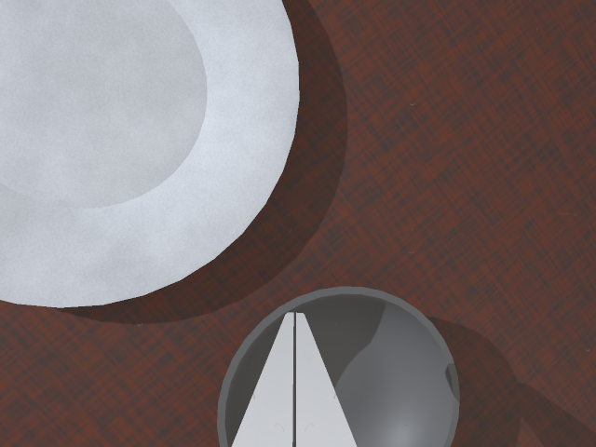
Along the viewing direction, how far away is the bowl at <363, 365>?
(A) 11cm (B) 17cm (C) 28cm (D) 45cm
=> (B)
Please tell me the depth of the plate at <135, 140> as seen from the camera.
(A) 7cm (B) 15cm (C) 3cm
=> (B)
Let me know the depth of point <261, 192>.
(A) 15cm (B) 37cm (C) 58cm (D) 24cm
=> (A)
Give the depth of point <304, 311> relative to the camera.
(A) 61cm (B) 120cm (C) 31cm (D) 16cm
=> (D)
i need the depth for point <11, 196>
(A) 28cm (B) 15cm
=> (B)
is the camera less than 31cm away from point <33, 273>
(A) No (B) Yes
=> (B)
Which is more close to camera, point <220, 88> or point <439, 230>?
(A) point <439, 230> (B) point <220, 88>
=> (B)
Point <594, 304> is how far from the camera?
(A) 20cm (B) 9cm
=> (A)
